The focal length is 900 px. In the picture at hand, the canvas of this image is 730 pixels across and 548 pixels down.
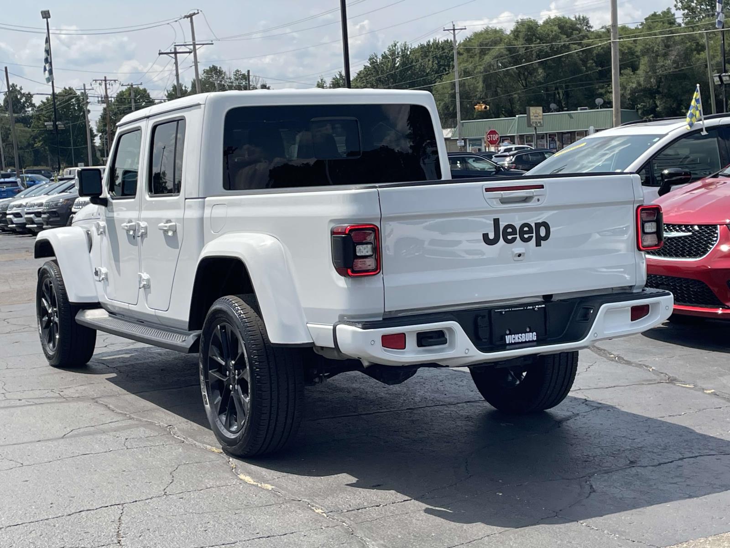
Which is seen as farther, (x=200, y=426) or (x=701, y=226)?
(x=701, y=226)

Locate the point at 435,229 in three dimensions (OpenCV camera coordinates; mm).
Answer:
(343, -213, 4336)

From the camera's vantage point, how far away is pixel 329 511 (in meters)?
4.18

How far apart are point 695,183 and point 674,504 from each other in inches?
202

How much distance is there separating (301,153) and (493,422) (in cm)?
212

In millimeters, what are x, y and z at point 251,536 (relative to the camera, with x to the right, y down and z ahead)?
(-490, 1132, 3877)

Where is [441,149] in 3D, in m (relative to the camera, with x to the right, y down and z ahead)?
(0.55, -0.89, 6.41)

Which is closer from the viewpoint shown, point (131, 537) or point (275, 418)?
point (131, 537)

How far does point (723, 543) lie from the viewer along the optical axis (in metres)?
3.75

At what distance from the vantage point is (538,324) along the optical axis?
462cm

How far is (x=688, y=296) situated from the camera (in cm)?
774

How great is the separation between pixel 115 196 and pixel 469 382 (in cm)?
303

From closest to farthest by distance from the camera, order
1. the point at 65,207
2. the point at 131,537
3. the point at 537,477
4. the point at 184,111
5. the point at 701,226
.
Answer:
the point at 131,537, the point at 537,477, the point at 184,111, the point at 701,226, the point at 65,207

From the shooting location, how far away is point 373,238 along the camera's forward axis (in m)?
4.18

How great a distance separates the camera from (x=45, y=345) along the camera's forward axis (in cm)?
782

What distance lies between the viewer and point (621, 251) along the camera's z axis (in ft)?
16.1

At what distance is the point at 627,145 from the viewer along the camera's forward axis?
1001 cm

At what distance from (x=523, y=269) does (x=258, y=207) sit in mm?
1422

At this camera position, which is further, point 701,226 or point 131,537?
point 701,226

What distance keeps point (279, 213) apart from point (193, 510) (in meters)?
1.51

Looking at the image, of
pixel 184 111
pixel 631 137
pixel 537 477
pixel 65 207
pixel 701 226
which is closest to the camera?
pixel 537 477

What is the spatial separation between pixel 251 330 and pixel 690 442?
2616 millimetres

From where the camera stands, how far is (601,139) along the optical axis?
1059 cm
